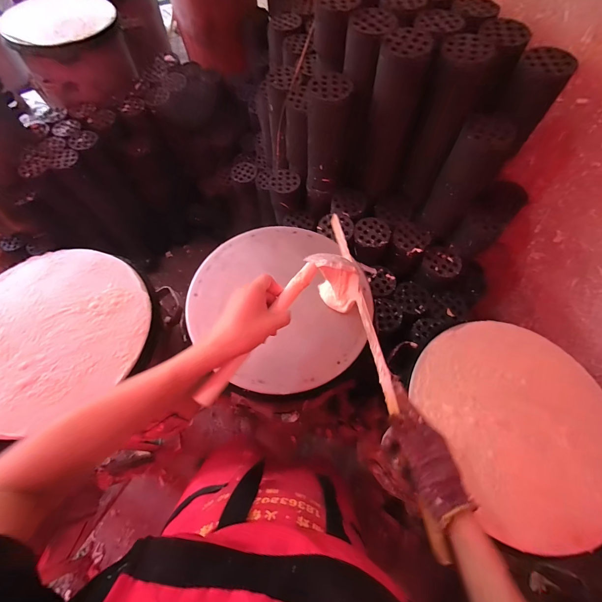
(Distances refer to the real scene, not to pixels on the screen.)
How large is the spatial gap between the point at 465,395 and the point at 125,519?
4.265ft

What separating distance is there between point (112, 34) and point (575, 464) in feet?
6.248

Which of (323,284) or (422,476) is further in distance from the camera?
(323,284)

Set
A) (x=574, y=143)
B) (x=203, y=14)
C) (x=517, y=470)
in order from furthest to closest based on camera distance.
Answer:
(x=203, y=14)
(x=574, y=143)
(x=517, y=470)

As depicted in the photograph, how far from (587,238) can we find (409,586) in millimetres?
987

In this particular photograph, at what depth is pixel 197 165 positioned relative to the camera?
137.7 cm

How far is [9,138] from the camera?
1.027 m

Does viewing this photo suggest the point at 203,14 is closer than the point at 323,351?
No

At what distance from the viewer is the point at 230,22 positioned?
129.2 cm

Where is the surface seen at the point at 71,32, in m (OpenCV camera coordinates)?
(-0.815, -0.952, 1.060)

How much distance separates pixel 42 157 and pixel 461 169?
1.324 m

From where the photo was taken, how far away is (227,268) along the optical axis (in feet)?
2.104

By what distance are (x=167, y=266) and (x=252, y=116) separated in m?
0.831

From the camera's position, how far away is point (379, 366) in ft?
1.509

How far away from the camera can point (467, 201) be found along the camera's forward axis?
2.518ft

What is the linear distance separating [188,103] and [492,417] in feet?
4.864

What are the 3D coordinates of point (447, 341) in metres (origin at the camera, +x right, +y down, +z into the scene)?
(0.293, 0.080, 0.600)

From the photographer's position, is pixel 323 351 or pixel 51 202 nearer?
pixel 323 351

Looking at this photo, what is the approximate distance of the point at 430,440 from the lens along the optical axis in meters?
0.384

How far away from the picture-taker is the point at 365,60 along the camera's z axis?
0.642 metres

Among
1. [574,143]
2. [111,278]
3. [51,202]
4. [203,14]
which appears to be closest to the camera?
[111,278]

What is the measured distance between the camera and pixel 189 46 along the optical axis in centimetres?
138.3

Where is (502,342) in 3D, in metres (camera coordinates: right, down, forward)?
(0.401, 0.082, 0.594)
